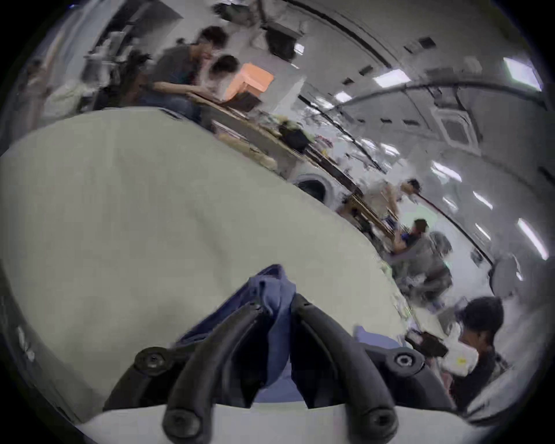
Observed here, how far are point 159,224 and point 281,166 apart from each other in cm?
121.6

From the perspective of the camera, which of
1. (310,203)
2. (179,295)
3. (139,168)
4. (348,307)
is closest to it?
(179,295)

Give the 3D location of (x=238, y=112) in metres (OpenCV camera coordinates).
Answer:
(-0.323, -0.898, 1.120)

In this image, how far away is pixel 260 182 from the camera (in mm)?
795

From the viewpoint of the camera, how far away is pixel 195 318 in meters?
0.20

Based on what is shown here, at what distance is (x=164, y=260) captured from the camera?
23.0cm

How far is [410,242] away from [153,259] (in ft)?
5.94

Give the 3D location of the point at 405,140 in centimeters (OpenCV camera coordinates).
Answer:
(562.1, -360.0, 523.2)

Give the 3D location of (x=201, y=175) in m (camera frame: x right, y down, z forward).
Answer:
(-0.254, -0.159, 0.498)

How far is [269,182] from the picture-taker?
878 mm

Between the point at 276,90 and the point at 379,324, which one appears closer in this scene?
the point at 379,324

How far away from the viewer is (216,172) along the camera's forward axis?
582mm

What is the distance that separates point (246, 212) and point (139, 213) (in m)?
0.30

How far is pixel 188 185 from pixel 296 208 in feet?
1.70

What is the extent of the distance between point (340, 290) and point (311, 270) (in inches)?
4.93

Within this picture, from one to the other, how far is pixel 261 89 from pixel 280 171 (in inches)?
206.76

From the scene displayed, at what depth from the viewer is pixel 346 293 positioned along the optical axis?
0.49 m

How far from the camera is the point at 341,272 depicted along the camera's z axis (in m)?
0.58

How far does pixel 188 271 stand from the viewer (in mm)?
246

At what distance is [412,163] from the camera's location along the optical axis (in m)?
4.87

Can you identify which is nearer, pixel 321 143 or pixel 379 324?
pixel 379 324

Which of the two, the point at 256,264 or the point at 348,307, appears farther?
the point at 348,307

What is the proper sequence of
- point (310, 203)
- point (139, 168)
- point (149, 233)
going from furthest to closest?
1. point (310, 203)
2. point (139, 168)
3. point (149, 233)
